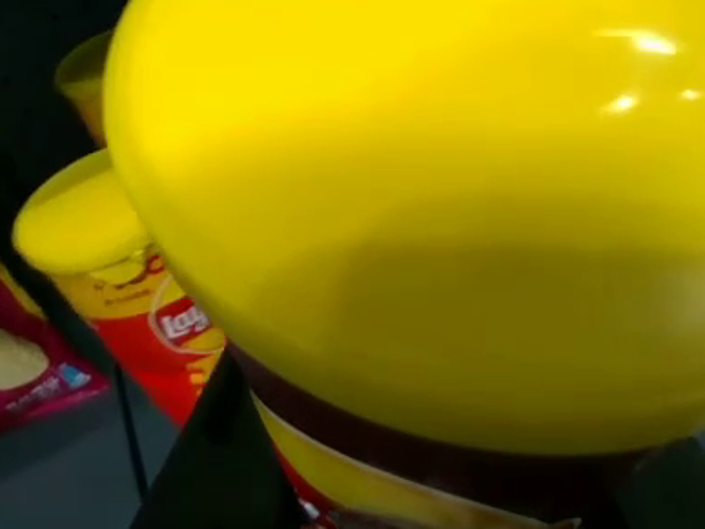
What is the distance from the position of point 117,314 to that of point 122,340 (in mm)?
15

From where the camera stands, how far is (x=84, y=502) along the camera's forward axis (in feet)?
1.236

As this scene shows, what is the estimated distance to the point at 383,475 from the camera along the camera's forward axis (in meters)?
0.060

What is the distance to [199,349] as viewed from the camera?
0.232 meters

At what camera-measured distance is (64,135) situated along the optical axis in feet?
1.496

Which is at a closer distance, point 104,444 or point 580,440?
point 580,440

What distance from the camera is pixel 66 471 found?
0.399 metres

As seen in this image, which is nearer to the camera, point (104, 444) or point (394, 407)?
point (394, 407)

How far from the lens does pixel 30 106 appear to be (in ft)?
1.439

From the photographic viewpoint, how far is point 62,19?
0.419 metres

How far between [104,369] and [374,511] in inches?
17.10

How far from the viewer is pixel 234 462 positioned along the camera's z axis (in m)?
0.076

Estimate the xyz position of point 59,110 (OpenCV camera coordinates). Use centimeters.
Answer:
(-21.6, -11.3, 44.6)

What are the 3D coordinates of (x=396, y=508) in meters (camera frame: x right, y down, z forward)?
(0.005, 0.027, 0.065)

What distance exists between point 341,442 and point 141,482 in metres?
0.368

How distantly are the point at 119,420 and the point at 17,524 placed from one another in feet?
0.282

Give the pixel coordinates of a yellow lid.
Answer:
(496,186)
